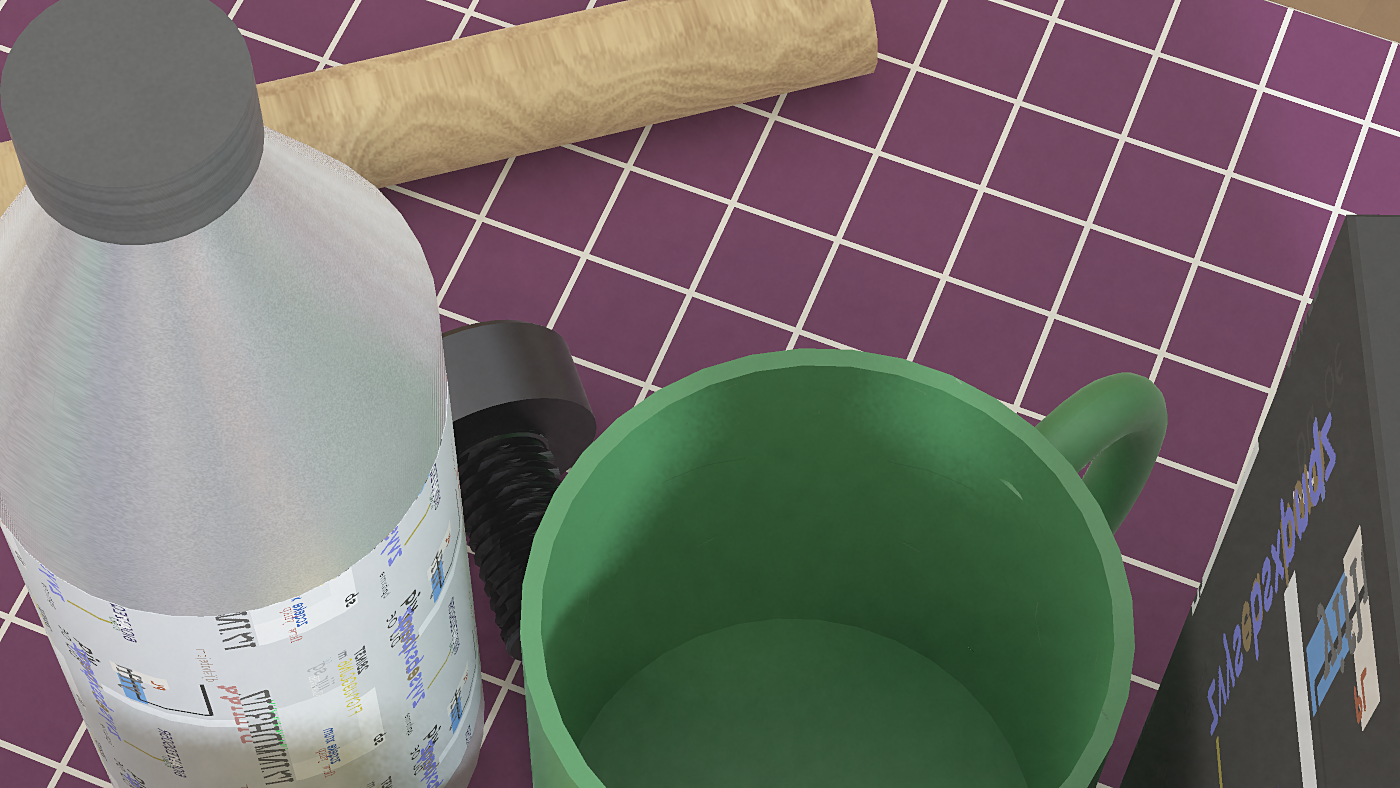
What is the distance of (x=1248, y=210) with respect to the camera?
23.00 inches

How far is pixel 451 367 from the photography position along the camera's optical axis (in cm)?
52.1

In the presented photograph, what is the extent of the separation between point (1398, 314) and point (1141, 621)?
212 mm

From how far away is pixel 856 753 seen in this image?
1.718 ft

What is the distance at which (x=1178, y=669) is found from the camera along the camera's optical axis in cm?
44.8

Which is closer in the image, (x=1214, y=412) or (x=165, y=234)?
(x=165, y=234)

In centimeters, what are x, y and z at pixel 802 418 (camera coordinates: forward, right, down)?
(46.8, 1.6, 0.4)

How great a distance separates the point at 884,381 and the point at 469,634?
0.084 meters

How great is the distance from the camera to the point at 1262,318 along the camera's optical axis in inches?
22.54

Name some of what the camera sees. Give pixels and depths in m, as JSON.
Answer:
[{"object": "mug", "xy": [837, 583], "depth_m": 0.521}]

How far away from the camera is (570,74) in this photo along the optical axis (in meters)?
0.568

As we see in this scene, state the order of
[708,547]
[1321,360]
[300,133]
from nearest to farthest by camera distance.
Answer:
[1321,360] → [708,547] → [300,133]

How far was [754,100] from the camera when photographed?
585mm

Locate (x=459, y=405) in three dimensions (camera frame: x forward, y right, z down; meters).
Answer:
(0.518, -0.042, 0.002)

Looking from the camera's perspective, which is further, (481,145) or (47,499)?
(481,145)

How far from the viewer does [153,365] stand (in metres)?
0.375

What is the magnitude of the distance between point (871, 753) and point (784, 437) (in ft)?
0.255
